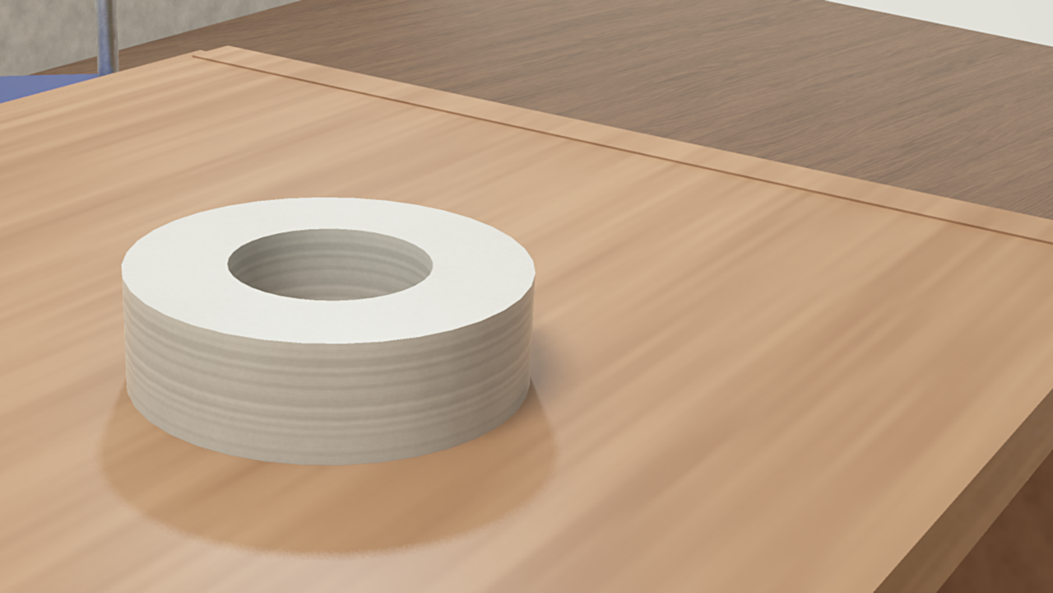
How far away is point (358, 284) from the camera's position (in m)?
0.30

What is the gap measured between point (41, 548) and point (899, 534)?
0.12 m

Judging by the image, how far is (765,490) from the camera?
10.03 inches

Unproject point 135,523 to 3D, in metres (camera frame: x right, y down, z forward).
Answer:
(-0.052, 0.030, 0.238)

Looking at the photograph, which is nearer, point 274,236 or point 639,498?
point 639,498

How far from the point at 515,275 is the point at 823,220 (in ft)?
0.36

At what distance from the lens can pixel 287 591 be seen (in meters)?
0.22

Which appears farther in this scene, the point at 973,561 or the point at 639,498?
the point at 973,561

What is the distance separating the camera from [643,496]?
252 millimetres

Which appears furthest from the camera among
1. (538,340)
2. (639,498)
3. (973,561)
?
(973,561)

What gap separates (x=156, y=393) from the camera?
0.863 ft

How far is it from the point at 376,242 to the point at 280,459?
0.05 meters

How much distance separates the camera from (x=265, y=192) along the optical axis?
0.37m

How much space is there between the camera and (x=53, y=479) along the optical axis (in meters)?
0.25

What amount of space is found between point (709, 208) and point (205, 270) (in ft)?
0.43

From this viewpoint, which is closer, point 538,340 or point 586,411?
point 586,411

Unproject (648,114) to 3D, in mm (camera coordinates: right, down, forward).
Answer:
(276, -410, 4035)

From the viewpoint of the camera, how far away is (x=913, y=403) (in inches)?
11.22

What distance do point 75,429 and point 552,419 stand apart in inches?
2.81

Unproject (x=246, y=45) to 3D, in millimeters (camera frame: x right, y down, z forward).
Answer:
(-701, -627, 4464)

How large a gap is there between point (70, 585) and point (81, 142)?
0.19 metres

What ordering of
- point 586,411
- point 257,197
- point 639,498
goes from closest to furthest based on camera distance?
1. point 639,498
2. point 586,411
3. point 257,197

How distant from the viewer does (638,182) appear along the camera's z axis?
38.6cm
